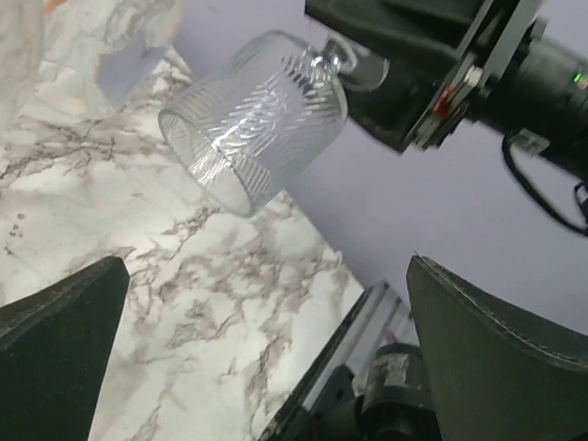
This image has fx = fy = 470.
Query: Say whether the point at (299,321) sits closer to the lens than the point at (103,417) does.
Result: no
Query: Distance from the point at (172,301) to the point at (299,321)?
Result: roughly 168 mm
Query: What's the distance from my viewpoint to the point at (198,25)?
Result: roughly 719 mm
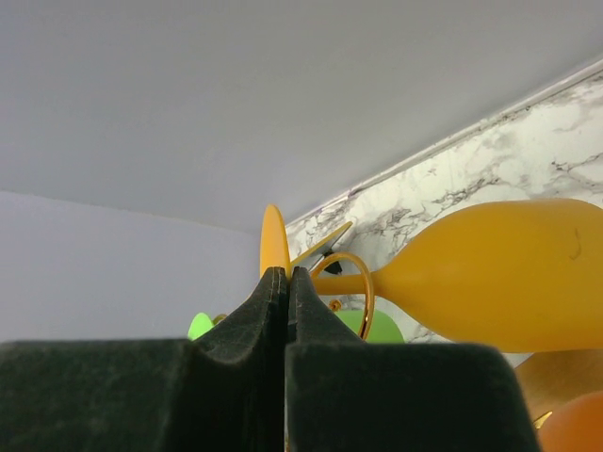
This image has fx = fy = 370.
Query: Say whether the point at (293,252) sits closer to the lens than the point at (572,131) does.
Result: no
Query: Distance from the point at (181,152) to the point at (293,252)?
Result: roughly 359 mm
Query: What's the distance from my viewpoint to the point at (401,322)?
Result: roughly 551 mm
